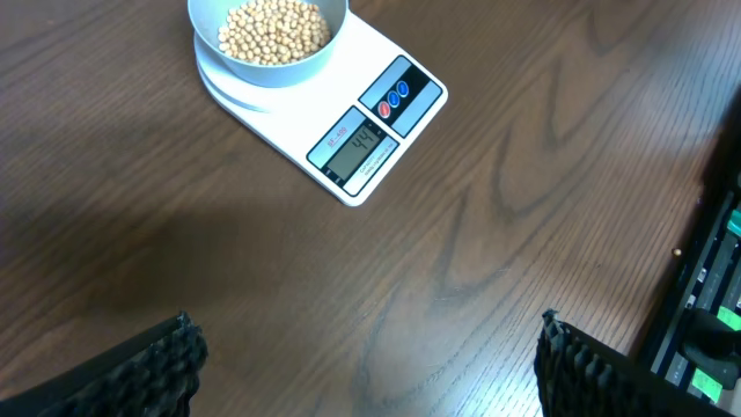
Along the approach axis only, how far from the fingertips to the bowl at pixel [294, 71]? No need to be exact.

In the gripper's forward direction, the gap from the tips to the bowl at pixel [294, 71] measures 23 cm.

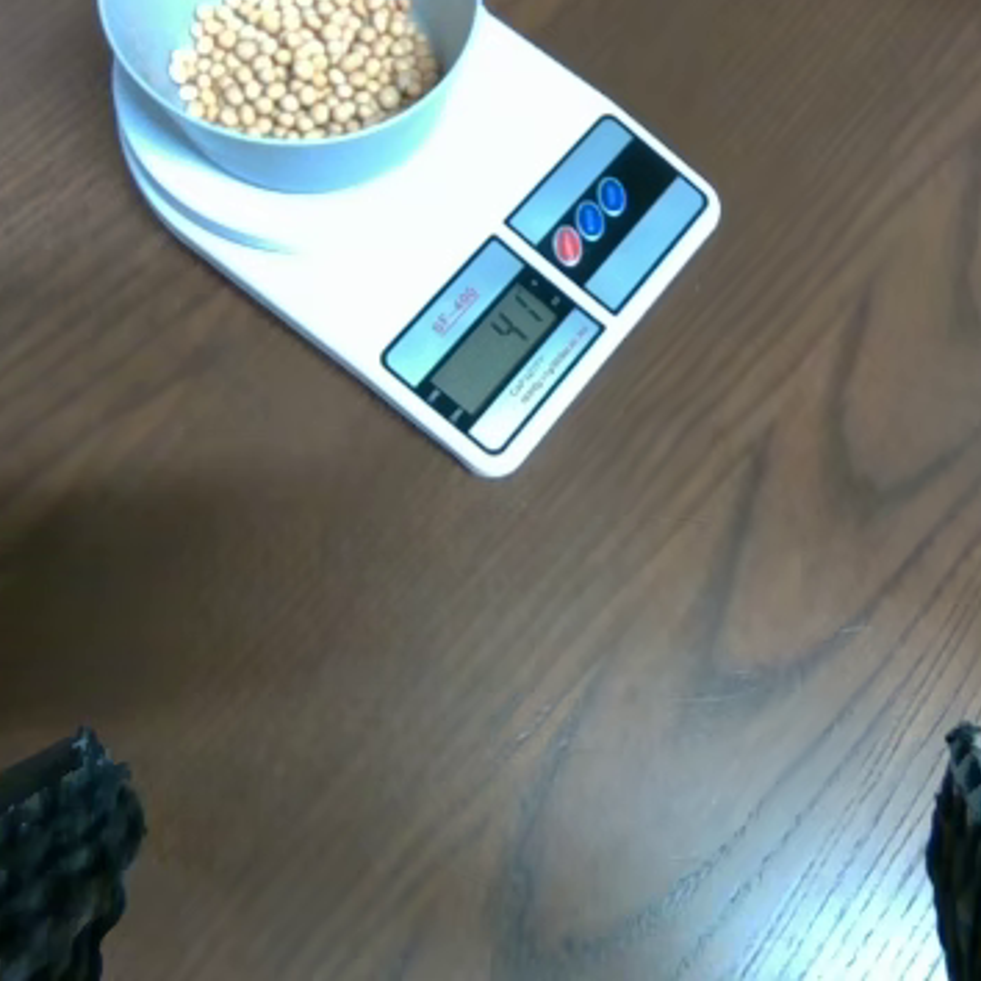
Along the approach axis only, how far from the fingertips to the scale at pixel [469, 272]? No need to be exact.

In the gripper's forward direction, the gap from the tips to the scale at pixel [469, 272] measures 26 cm.

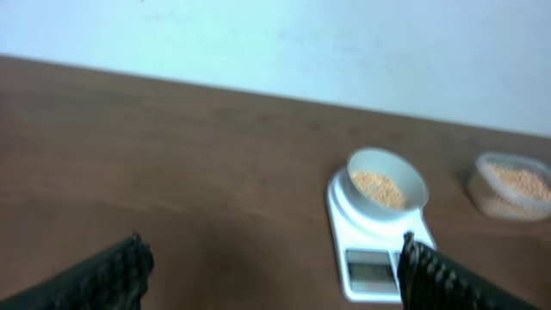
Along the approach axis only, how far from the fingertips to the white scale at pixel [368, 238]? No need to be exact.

In the gripper's forward direction, the gap from the tips to the white scale at pixel [368, 238] measures 23 cm.

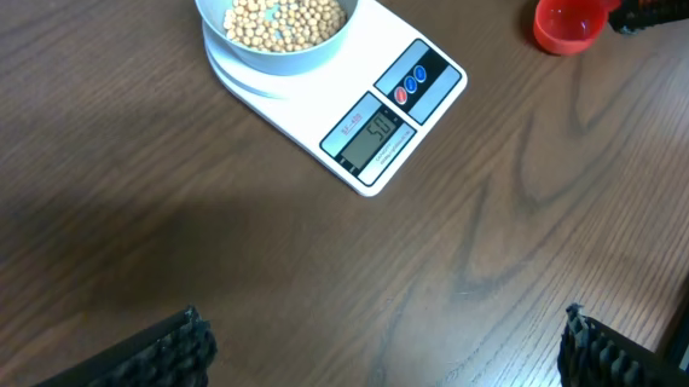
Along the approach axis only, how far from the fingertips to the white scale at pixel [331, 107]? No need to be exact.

In the gripper's forward direction, the gap from the tips to the white scale at pixel [331, 107] measures 26 cm.

